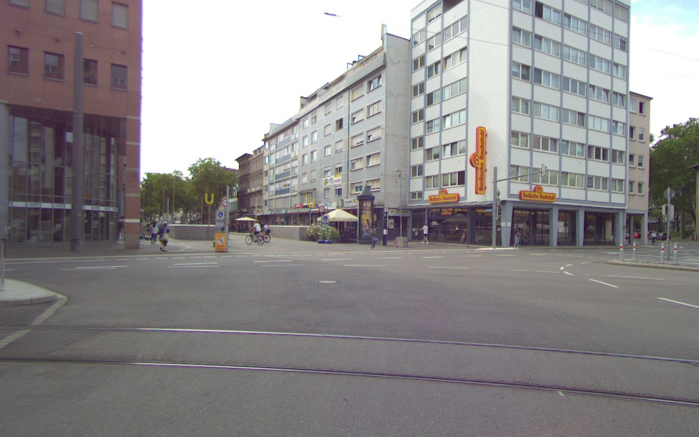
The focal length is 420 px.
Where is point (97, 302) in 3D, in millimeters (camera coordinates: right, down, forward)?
(-4354, 1403, 7575)

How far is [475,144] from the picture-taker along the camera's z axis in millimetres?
35938

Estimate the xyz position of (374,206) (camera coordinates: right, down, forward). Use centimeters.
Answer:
(285, -126, 4680)

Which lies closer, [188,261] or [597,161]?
[188,261]

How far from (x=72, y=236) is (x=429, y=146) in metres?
33.3

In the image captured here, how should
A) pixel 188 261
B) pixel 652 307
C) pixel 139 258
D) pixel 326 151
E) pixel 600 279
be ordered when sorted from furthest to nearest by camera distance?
pixel 326 151
pixel 139 258
pixel 188 261
pixel 600 279
pixel 652 307

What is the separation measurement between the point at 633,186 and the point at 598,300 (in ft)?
146

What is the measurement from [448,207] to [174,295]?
35.6 meters

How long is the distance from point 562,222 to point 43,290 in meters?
44.8

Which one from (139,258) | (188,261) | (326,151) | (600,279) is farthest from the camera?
(326,151)

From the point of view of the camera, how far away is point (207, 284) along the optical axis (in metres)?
9.48

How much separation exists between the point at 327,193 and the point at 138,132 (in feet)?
118

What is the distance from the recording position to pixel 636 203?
145ft

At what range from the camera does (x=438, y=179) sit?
41.9 m

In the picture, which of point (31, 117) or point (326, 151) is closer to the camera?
point (31, 117)

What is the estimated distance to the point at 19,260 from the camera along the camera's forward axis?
1469 centimetres

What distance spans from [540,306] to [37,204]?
2554 cm

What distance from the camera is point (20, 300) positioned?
25.5ft

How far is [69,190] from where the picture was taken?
20.9m

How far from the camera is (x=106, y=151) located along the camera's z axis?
28.1 meters

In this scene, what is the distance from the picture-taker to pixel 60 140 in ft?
79.2

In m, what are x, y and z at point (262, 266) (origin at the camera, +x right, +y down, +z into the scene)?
(-2.62, 1.40, 12.92)

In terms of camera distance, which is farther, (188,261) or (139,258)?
(139,258)
